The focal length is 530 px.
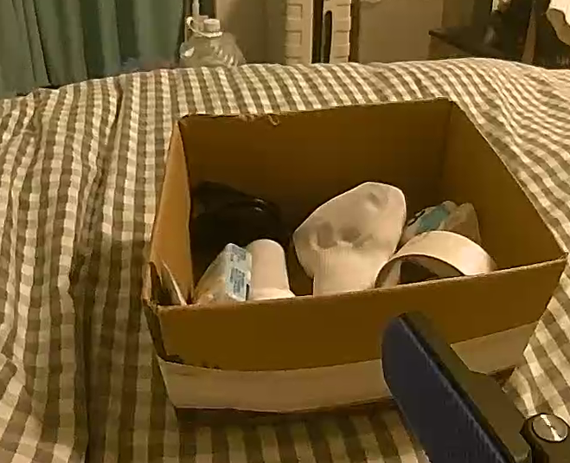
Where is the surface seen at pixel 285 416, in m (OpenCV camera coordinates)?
(0.004, 0.100, 0.276)

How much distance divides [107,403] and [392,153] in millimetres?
260

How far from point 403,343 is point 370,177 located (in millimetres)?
295

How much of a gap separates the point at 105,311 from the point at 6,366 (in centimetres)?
8.7

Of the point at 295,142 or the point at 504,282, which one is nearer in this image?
the point at 504,282

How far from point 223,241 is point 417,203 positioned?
15.6 centimetres

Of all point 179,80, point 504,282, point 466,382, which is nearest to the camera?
point 466,382

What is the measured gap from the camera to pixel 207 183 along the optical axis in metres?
0.39

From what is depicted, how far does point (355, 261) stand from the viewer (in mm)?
353

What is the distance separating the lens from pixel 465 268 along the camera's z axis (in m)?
0.29

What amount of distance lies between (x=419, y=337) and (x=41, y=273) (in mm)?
315

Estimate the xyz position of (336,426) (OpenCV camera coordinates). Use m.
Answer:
(0.032, 0.107, 0.278)

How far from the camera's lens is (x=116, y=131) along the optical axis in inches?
20.93

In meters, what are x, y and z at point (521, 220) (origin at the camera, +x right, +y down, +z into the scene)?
(0.141, -0.003, 0.292)

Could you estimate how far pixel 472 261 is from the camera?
0.966ft

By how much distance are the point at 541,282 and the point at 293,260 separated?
0.652ft

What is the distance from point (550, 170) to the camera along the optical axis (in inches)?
18.09

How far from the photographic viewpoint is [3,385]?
9.89 inches

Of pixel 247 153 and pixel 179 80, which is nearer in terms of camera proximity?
pixel 247 153

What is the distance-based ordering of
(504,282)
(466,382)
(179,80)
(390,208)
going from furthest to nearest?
(179,80) → (390,208) → (504,282) → (466,382)

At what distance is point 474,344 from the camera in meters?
0.25

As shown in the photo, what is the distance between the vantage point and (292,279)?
0.37 metres
